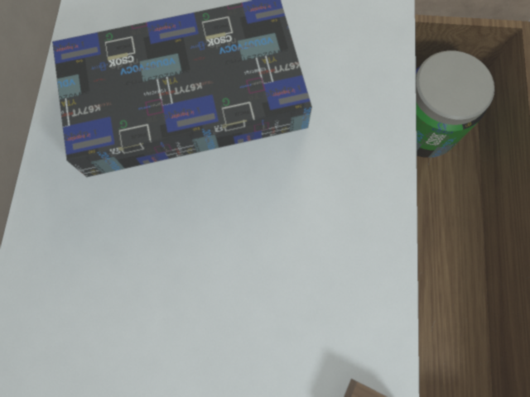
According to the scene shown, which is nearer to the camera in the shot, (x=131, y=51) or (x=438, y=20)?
(x=131, y=51)

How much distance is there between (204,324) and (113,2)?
0.921 ft

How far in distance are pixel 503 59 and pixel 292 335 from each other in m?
0.351

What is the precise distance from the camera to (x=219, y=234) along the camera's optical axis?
0.334 m

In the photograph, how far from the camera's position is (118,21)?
386 millimetres

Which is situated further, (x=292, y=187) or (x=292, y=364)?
(x=292, y=187)

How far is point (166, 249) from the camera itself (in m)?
0.331

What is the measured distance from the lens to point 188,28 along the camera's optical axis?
0.340 metres

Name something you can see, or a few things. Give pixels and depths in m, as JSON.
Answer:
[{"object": "box", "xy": [179, 86], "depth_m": 0.326}]

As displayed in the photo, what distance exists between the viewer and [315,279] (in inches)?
12.74

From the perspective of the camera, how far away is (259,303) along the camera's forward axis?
31.9cm

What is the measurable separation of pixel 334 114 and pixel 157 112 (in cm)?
13.6

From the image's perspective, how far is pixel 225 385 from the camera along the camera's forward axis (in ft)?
1.001

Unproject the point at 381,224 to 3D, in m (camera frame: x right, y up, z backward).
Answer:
(0.085, -0.019, -0.334)

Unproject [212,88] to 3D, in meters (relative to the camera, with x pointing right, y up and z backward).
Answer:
(-0.038, 0.079, -0.326)

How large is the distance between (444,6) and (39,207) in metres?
1.703

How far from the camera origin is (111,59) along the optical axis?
0.333 meters

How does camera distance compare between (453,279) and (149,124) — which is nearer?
(149,124)
